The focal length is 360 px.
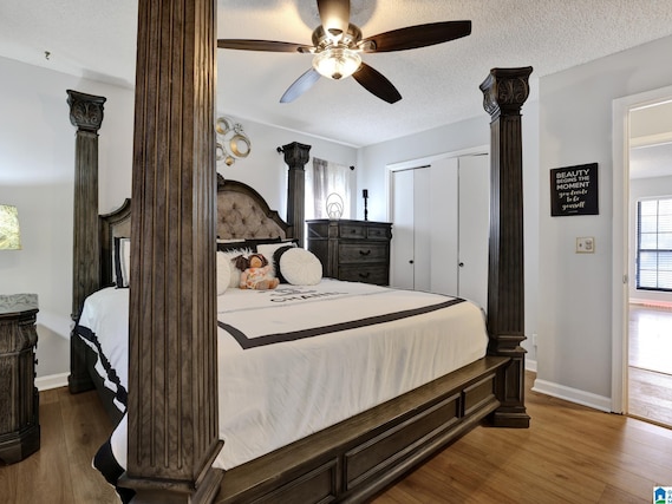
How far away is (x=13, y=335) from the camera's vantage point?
176 centimetres

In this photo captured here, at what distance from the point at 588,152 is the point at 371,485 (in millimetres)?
2682

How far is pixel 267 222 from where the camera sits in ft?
12.3

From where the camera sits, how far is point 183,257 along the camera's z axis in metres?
0.79

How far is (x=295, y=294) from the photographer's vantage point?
7.71 ft

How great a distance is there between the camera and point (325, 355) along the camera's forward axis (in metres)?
1.41

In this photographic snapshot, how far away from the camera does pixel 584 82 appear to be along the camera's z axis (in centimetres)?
273

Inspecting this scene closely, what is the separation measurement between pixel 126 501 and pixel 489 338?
2094mm

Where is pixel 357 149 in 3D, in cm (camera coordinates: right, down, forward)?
(29, -142, 496)

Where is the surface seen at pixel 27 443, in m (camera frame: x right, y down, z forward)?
(-1.60, 0.99, 1.79)

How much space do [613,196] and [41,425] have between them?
400 cm

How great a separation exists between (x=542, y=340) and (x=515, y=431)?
3.18ft

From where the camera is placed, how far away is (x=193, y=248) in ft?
2.62

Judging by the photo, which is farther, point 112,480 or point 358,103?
point 358,103

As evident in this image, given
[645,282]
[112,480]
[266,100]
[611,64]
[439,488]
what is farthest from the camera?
[645,282]

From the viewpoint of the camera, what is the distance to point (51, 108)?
2608 millimetres

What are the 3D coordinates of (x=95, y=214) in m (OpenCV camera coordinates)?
(-1.84, -0.29, 2.65)

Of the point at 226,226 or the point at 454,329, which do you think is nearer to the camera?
the point at 454,329

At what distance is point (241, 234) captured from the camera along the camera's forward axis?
3524 mm

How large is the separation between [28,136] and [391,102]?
2.63 metres

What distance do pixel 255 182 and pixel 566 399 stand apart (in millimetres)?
3363

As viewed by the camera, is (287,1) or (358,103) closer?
(287,1)

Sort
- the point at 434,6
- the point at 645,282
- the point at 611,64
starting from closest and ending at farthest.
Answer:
the point at 434,6 → the point at 611,64 → the point at 645,282
